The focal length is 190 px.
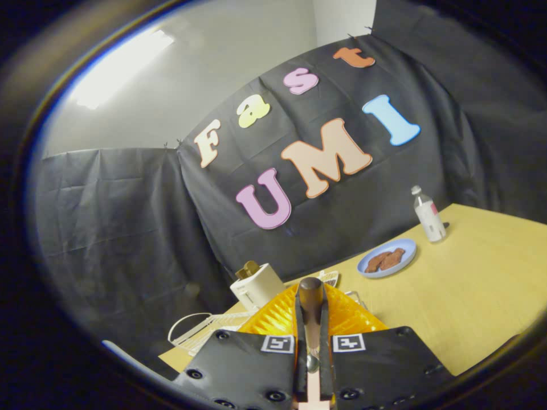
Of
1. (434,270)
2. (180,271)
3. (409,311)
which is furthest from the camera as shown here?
(180,271)

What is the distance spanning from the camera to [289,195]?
3.116 feet

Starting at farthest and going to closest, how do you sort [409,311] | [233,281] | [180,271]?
[233,281]
[180,271]
[409,311]

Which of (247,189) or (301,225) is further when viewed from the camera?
(247,189)

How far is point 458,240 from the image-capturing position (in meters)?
0.296

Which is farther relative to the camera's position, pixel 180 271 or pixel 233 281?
pixel 233 281

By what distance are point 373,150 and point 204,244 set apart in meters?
1.129

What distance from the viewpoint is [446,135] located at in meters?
0.485

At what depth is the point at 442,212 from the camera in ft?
1.665

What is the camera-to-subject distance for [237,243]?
114.2 centimetres

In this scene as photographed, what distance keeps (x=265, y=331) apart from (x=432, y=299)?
34.4 centimetres

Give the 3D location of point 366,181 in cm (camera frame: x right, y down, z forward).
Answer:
(40.2, -12.5, 74.4)

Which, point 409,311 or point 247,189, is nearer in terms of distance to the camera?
point 409,311

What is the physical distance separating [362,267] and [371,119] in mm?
738

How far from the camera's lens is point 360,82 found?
0.683 m

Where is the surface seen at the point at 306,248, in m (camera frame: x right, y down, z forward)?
(0.167, 0.259, 0.929)

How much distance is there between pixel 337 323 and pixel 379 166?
0.803m

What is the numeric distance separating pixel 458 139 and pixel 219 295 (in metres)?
1.557

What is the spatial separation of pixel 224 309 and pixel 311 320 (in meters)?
1.093

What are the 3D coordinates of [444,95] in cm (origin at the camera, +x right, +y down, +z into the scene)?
(73.8, -62.5, 43.0)

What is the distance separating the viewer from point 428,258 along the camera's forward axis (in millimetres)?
337

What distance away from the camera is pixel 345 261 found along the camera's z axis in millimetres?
686

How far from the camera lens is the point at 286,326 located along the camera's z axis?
7.6cm
